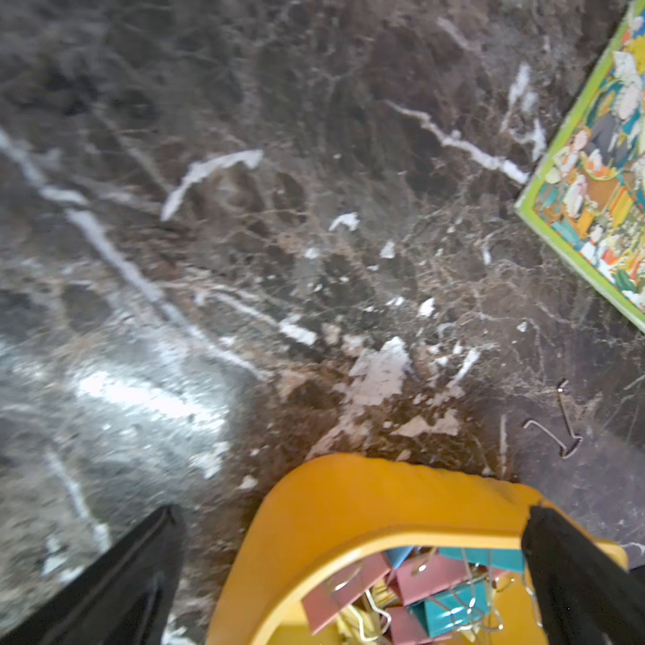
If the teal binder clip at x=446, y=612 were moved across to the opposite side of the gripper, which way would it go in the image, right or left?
Left

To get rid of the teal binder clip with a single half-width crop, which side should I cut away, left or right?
Right

